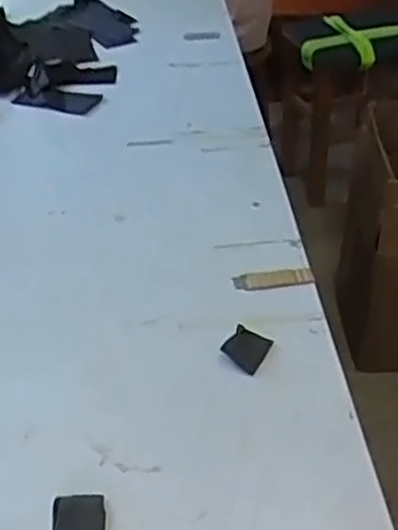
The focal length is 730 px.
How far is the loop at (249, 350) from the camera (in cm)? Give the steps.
Edge pixels: (227, 338), (263, 362)
Real size ≈ 3.7 cm
Size in pixels = √((263 - 227)² + (362 - 338)²) = 43 px
Depth = focal length · real size / size in pixels = 730 · 3.7 / 43 = 62.8 cm
